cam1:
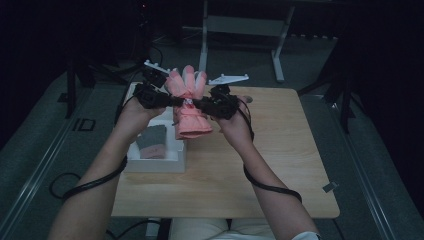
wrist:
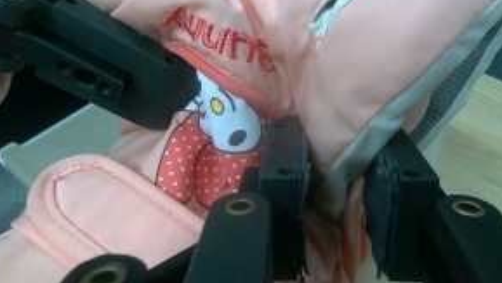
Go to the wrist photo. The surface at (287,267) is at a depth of 3.0 inches.
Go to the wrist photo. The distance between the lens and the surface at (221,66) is 3.5 inches.
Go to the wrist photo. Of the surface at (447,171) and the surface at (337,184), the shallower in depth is the surface at (337,184).
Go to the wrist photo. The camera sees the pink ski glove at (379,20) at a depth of 2.8 inches.
